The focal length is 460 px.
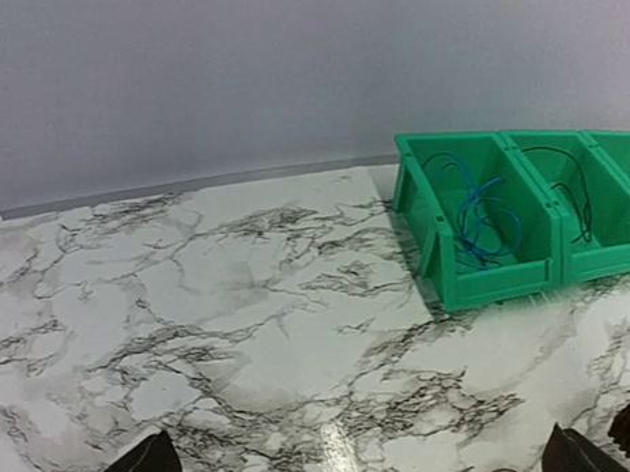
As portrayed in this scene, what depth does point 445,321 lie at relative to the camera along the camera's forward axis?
1.283 ft

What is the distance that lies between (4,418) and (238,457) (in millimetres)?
207

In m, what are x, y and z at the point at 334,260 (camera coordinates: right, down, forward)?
(0.018, 0.023, 0.441)

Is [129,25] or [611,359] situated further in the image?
[129,25]

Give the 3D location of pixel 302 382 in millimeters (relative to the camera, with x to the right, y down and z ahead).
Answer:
(-11, 116, 351)

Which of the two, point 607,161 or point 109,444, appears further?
point 607,161

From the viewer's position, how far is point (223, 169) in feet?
1.78

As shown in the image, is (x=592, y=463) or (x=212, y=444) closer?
(x=592, y=463)

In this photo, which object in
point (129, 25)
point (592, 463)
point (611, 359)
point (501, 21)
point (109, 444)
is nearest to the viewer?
point (592, 463)

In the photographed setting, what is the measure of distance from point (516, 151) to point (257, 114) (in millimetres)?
283

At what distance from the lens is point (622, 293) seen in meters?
0.41

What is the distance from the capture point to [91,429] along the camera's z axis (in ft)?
1.03

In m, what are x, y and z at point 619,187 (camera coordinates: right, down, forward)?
(0.324, -0.051, 0.413)

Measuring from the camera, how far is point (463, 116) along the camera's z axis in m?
0.56

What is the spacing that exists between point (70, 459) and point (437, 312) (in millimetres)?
334

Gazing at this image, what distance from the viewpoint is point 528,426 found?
1.043 ft

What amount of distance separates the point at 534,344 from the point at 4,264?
53.8 centimetres

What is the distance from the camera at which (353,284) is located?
419mm

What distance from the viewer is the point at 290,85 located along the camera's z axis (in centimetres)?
48.1

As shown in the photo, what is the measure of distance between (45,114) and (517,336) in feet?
1.73

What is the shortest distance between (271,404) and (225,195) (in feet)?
0.81

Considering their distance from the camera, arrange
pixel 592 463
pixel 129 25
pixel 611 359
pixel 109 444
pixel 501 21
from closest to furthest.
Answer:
pixel 592 463
pixel 109 444
pixel 611 359
pixel 129 25
pixel 501 21

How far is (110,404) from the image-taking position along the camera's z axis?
32.9 cm
